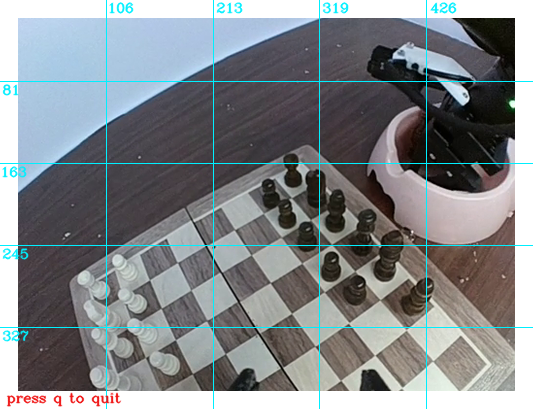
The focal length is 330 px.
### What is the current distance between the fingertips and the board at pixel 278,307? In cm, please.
14.6 centimetres

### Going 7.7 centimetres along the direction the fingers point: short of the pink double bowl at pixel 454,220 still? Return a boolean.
true

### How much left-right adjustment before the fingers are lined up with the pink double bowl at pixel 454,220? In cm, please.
right 12.6 centimetres

